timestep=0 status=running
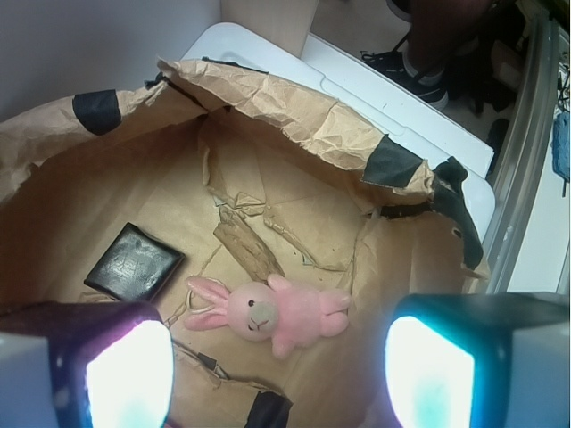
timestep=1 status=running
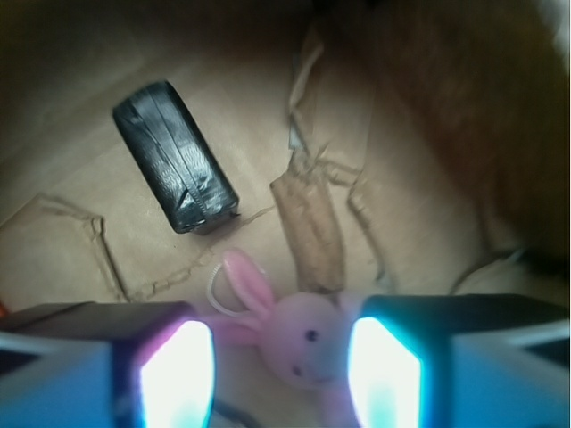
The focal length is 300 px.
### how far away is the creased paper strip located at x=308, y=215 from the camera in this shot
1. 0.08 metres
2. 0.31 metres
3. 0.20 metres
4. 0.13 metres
4.

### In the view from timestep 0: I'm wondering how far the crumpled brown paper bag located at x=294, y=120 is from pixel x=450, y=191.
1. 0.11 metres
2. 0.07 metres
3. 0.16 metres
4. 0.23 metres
2.

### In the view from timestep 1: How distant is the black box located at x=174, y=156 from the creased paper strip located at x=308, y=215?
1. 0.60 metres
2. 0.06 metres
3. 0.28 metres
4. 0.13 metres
2.

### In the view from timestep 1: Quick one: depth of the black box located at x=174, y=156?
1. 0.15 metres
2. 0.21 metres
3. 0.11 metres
3.

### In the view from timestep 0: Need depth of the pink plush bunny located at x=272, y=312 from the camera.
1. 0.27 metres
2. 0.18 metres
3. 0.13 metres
2.

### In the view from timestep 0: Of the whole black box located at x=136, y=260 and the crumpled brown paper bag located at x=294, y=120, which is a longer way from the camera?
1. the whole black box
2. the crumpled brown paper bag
1.

